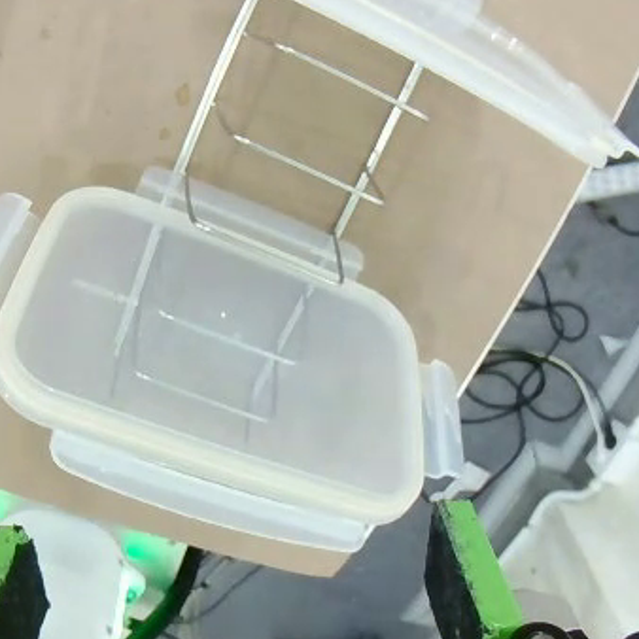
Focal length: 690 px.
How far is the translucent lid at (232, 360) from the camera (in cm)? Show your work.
Real size: about 18.2 cm
Opposite edges: (14, 284), (421, 427)
Apparent size = sqrt((421 - 14)^2 + (427 - 284)^2) = 431 px
Distance from the camera = focal length * real size / apparent size = 690 * 18.2 / 431 = 29.1 cm
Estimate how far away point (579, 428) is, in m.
1.542
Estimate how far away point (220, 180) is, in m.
0.347
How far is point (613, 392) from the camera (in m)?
1.483
